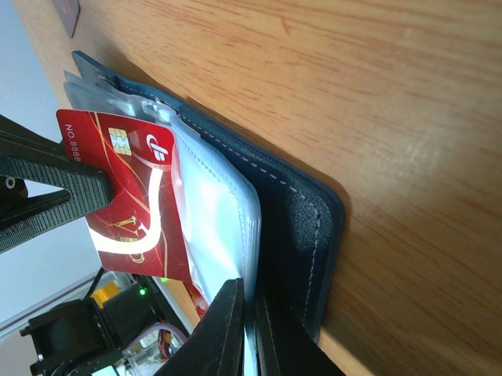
- To grab the red credit card seen at (136, 235), should the gripper head right or left in the camera's view?
= left
- Suppose the red credit card seen at (136, 235) gets bumped rightward in the photo. Does that move it toward the centre?
= yes
